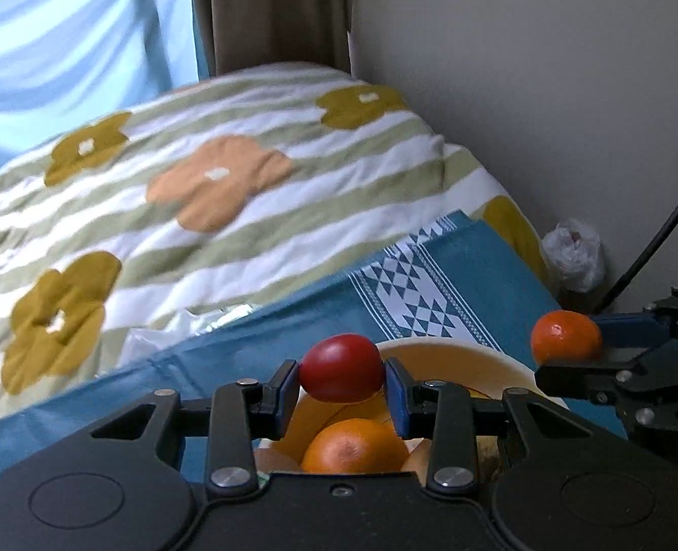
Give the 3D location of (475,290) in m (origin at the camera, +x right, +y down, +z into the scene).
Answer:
(0.109, 0.012, 0.287)

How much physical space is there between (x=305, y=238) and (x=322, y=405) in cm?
41.0

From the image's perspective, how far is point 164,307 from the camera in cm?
51.2

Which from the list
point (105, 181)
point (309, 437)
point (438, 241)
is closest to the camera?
point (309, 437)

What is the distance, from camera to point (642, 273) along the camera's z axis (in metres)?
0.57

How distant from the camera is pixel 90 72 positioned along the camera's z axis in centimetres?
97.0

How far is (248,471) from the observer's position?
0.06 meters

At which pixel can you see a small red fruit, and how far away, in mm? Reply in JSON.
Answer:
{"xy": [342, 368], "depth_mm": 126}

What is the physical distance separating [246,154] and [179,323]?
0.41 metres

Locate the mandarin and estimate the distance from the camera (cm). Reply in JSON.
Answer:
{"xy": [565, 342], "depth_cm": 14.7}

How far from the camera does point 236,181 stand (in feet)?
2.23

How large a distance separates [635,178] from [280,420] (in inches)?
29.38

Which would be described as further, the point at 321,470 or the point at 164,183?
the point at 164,183

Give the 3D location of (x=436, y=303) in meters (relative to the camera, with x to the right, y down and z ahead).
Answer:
(0.075, 0.021, 0.285)

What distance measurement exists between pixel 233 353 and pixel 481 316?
0.614ft

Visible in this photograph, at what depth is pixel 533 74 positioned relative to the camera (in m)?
0.64

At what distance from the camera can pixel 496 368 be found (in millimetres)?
219

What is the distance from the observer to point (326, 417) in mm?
210

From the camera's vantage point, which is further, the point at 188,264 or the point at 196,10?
the point at 196,10

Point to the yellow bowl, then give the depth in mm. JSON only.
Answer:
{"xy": [455, 357], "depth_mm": 227}
